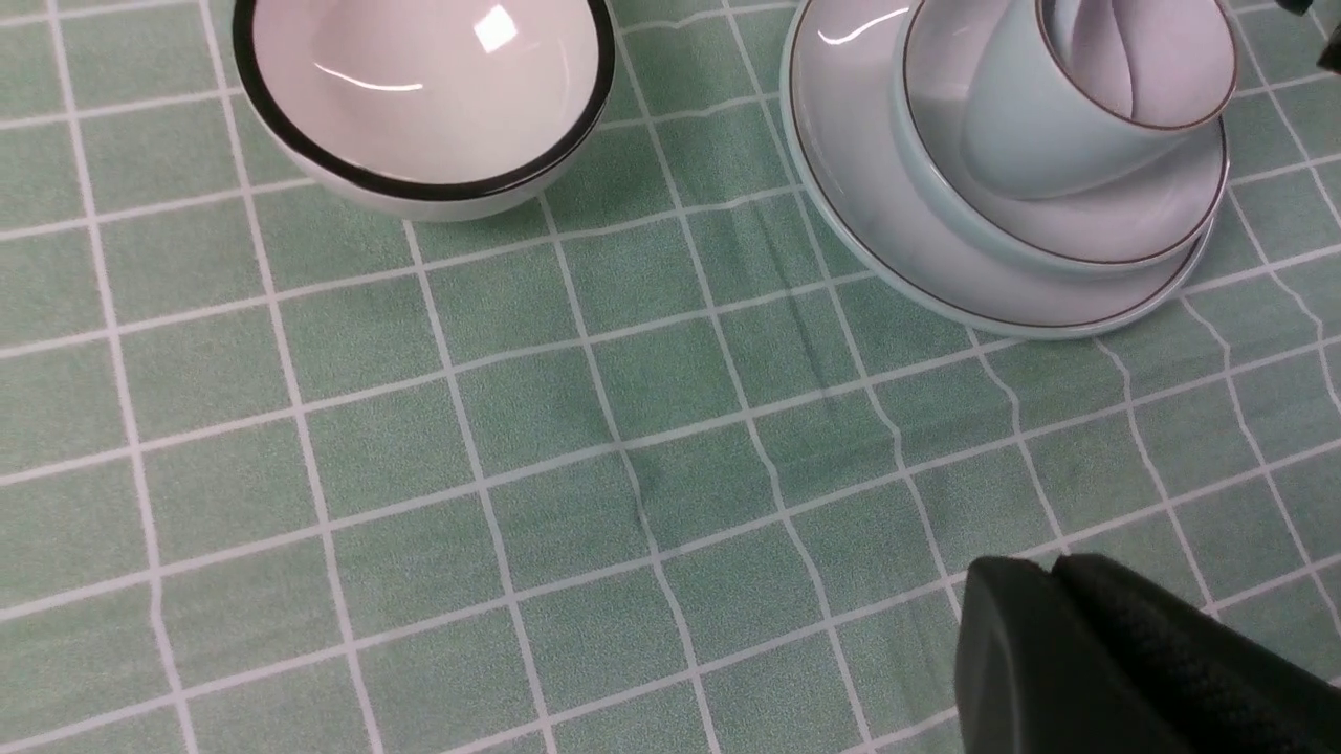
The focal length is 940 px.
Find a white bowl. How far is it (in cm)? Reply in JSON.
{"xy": [425, 97], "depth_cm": 31.2}
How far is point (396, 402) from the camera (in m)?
0.31
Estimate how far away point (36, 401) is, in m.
0.29
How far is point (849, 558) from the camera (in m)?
0.32
